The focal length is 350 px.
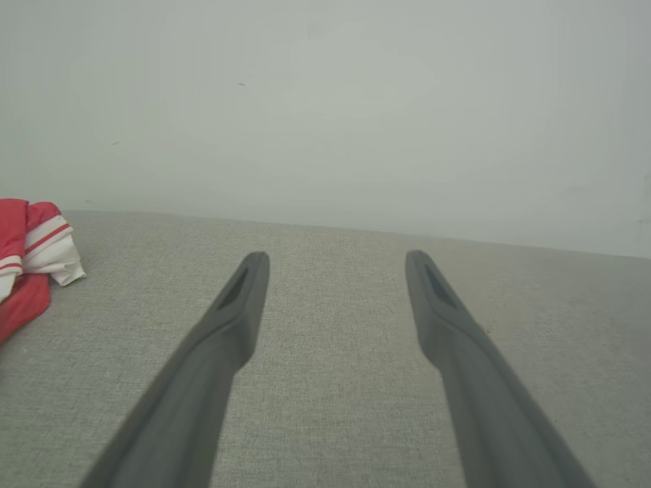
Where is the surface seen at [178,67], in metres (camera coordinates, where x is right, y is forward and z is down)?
(-0.225, 0.531, -0.270)

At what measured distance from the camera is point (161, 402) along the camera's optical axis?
0.209 ft

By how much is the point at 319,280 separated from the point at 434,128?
0.38 meters

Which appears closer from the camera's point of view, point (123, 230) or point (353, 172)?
point (123, 230)

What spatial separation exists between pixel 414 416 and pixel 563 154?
609 mm

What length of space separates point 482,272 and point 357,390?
243mm

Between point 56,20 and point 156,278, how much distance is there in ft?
1.50

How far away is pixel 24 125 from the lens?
56.8 centimetres

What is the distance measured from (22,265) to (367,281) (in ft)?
0.97

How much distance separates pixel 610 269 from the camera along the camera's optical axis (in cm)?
46.3

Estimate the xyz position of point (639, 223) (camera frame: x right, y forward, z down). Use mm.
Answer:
(676, 681, -44)

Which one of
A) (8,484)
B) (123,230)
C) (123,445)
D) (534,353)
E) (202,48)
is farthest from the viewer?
(202,48)

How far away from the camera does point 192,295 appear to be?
1.045 feet

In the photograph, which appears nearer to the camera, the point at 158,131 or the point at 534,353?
the point at 534,353

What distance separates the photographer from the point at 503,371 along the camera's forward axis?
0.06m

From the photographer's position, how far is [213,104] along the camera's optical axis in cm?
55.7

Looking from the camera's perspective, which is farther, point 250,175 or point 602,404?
point 250,175

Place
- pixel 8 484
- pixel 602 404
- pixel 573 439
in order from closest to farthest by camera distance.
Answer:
pixel 8 484 → pixel 573 439 → pixel 602 404

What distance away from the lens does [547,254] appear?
0.48 metres

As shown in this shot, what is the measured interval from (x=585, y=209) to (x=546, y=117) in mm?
226

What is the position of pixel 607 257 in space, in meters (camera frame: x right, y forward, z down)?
(0.441, 0.502, 0.021)

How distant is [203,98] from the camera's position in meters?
0.55

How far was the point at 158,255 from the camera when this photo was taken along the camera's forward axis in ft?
1.23
